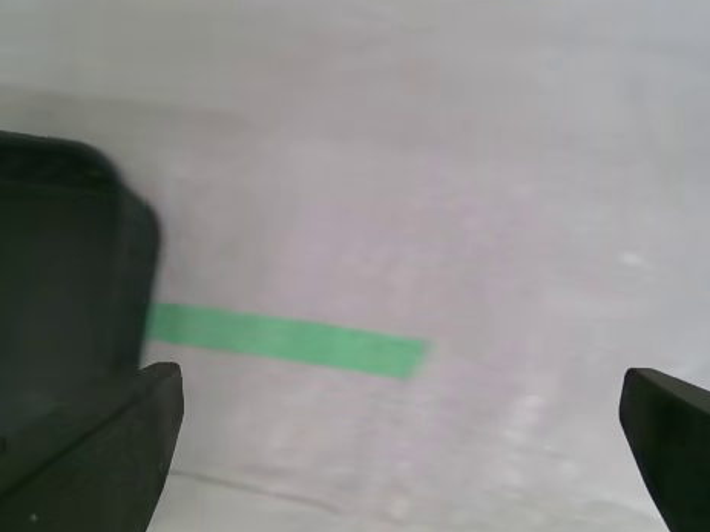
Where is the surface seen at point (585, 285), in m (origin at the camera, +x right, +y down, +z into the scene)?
(0.109, 0.009, 0.280)

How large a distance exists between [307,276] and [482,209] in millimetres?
90

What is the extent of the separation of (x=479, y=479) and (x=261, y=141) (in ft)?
0.629

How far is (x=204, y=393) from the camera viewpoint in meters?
0.280

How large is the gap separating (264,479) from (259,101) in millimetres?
183

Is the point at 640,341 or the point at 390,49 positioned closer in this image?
the point at 640,341

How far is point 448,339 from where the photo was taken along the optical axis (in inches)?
10.99

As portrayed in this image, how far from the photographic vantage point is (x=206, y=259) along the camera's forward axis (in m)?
0.288

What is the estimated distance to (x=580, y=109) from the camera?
0.290m

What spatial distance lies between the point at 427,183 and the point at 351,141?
4.2 centimetres

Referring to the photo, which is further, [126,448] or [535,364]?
[535,364]

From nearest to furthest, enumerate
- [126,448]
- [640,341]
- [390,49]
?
[126,448] → [640,341] → [390,49]

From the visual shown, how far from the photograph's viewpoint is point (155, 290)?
286 mm

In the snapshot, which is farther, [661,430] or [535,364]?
[535,364]

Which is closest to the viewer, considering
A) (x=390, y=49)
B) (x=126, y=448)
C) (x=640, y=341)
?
(x=126, y=448)

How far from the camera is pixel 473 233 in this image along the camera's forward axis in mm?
285

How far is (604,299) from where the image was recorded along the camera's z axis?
27.9cm

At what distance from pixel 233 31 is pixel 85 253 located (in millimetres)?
134

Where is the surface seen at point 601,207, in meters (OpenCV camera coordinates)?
(0.118, -0.028, 0.284)

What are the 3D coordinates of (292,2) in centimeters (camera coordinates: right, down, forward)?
(-3.2, -13.4, 30.2)

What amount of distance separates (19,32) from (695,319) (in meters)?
0.366

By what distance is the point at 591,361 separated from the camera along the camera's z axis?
27.6 centimetres

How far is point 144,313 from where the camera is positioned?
0.282 m
